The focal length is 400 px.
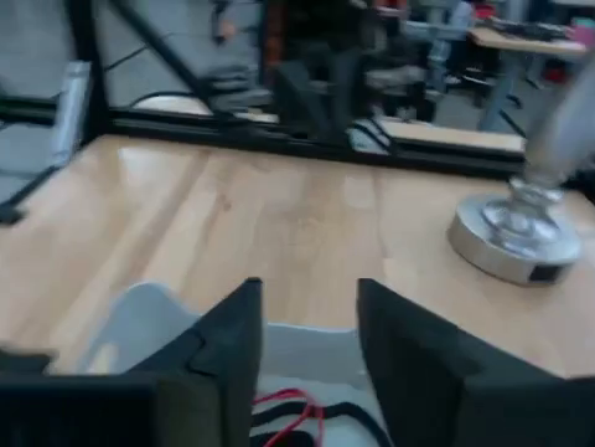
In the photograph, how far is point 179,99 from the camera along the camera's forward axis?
2.270 ft

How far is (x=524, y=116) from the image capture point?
3.140 meters

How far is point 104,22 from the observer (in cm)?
55.6

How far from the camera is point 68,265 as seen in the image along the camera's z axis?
14.55 inches

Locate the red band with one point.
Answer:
(311, 406)

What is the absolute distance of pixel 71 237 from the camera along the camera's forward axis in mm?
402

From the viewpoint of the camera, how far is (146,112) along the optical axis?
63.2cm

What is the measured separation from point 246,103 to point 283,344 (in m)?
0.206

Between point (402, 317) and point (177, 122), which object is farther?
point (177, 122)

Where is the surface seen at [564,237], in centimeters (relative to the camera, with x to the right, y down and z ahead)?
(27.8, 1.5, 43.5)

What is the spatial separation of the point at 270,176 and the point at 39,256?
0.291m

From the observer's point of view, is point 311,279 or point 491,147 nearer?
point 311,279

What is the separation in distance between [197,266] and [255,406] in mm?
158

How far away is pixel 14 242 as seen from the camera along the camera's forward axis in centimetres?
38.5

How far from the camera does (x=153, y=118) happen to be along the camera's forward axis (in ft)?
2.059

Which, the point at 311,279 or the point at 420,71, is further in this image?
the point at 311,279

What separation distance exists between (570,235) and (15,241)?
578 millimetres

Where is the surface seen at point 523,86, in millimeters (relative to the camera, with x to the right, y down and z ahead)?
(1918, -1166, 3539)
